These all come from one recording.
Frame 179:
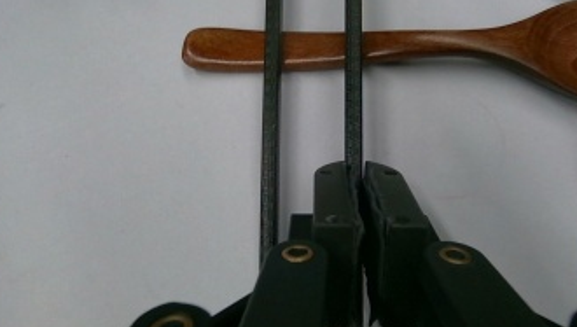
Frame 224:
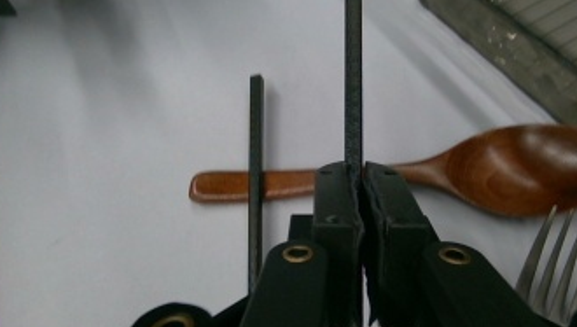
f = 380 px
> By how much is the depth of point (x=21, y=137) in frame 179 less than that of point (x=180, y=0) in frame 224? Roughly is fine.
0.12 m
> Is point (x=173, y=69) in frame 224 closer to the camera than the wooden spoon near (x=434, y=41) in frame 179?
no
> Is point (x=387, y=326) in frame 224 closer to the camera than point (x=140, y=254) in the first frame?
yes
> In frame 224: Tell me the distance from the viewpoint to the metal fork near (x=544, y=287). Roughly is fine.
about 0.14 m
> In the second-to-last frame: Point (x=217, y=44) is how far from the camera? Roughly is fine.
about 0.14 m
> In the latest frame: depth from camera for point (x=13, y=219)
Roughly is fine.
about 0.21 m
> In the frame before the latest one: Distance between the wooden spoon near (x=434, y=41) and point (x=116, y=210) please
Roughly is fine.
about 0.12 m
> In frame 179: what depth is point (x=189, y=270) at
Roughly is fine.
about 0.12 m
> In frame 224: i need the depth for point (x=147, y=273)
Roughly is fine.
about 0.18 m
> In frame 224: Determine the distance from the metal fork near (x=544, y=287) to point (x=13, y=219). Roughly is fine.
about 0.26 m
